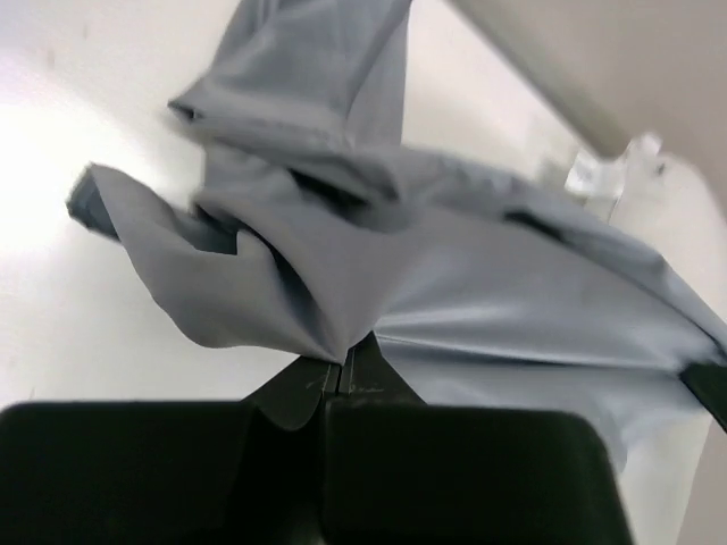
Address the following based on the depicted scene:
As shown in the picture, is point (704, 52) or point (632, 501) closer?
point (704, 52)

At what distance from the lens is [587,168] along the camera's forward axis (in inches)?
22.54

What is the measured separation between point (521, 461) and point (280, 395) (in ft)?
0.19

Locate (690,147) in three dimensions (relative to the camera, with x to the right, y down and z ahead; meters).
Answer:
(0.443, -0.175, 0.600)

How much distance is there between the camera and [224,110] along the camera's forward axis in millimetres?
373

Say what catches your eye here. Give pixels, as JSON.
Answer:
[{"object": "cloth", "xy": [454, 284]}]

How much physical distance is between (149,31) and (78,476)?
0.41 metres

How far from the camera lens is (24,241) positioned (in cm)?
32.8

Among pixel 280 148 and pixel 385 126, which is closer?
pixel 280 148

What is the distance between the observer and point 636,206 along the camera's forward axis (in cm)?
54.0

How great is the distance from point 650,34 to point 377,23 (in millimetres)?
278

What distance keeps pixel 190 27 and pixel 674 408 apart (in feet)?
1.53

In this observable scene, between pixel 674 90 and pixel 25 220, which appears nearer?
pixel 25 220

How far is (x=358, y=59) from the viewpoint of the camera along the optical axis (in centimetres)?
44.5

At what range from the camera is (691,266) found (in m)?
0.52

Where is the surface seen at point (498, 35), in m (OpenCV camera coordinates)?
(0.162, -0.292, 0.539)

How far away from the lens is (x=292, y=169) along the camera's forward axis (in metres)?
0.36

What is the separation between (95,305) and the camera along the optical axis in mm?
356
